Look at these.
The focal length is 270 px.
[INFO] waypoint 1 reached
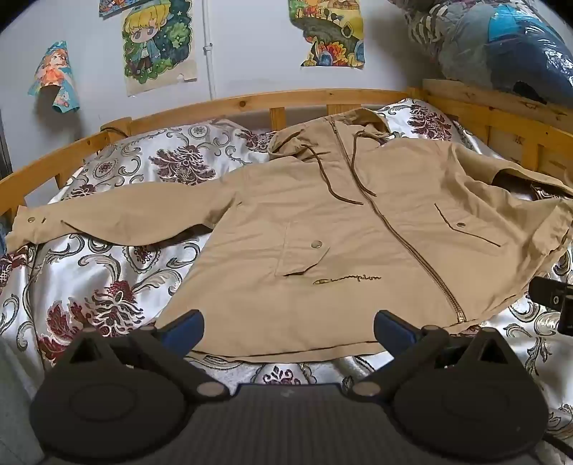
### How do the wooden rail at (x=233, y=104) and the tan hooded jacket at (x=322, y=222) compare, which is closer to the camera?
The tan hooded jacket is nearer the lens.

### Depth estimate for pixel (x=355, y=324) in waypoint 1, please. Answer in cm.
It's 23.5cm away.

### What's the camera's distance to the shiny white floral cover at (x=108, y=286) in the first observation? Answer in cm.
27.1cm or so.

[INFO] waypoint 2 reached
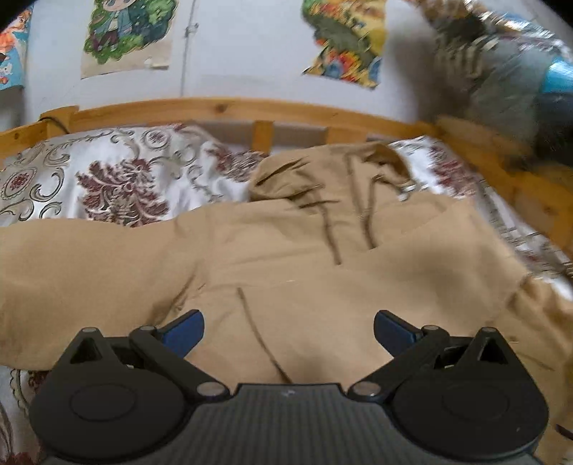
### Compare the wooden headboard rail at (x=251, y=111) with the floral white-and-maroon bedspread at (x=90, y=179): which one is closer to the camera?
Looks like the floral white-and-maroon bedspread.

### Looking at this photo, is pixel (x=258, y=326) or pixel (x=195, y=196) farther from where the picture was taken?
Pixel (x=195, y=196), by depth.

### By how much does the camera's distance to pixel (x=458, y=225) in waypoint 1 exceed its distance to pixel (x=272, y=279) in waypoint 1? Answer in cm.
Just about 7.1cm.

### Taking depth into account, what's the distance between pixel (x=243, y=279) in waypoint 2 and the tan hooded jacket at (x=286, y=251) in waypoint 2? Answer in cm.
Close to 8.9cm.

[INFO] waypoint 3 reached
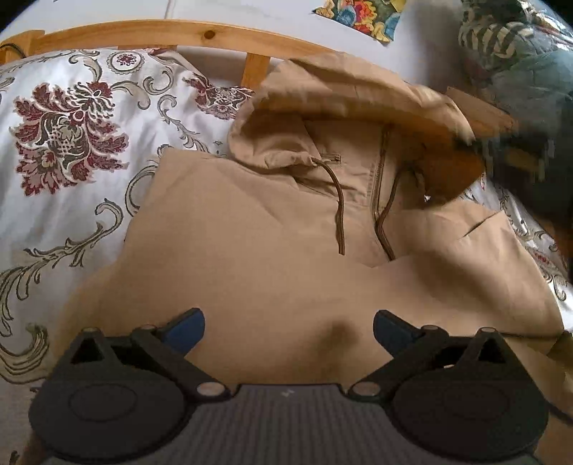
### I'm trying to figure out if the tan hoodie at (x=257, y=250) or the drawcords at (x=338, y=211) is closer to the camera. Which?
The tan hoodie is nearer the lens.

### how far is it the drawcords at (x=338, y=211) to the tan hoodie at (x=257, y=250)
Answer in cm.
They're about 11.7cm apart.

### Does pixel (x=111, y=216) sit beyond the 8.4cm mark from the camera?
Yes

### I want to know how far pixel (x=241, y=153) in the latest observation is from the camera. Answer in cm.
Around 27.9cm.

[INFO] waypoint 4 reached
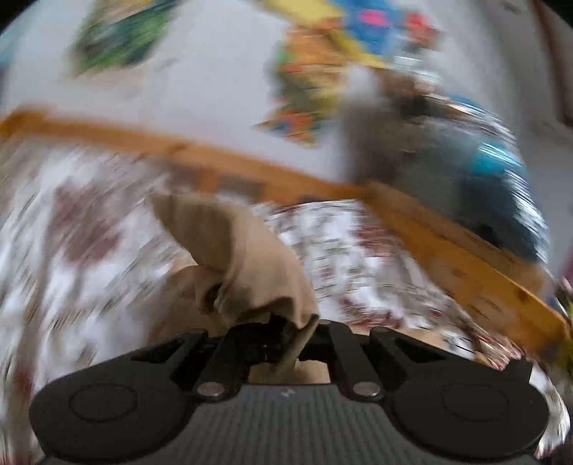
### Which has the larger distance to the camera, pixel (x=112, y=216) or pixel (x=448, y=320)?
I'd go with pixel (x=448, y=320).

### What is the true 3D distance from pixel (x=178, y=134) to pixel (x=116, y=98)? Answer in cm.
About 21.2cm apart.

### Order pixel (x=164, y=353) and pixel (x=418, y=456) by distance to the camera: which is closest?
Pixel (x=418, y=456) sits closer.

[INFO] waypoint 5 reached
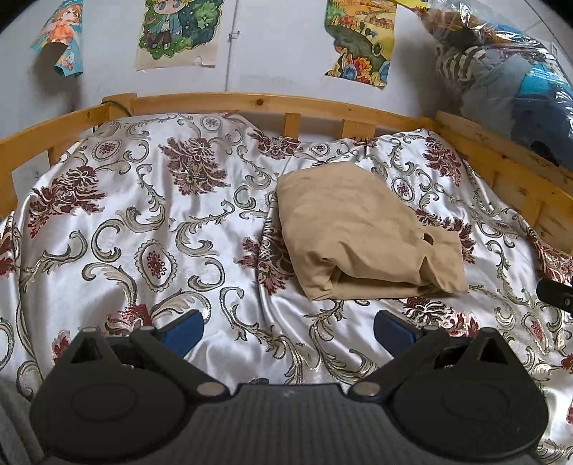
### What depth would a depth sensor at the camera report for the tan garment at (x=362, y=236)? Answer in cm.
The camera is 31.5cm from the tan garment at (x=362, y=236).

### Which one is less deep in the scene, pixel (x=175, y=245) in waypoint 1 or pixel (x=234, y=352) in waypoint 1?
That would be pixel (x=234, y=352) in waypoint 1.

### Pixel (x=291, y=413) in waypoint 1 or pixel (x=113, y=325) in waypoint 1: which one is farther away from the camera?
Pixel (x=113, y=325) in waypoint 1 is more distant.

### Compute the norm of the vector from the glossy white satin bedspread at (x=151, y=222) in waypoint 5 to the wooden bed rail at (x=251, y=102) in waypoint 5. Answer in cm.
53.2cm or so.

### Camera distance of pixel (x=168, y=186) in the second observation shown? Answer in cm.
Roughly 43.2cm from the viewpoint.

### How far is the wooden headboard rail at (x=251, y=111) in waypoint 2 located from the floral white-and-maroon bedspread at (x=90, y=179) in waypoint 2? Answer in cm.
40.2cm

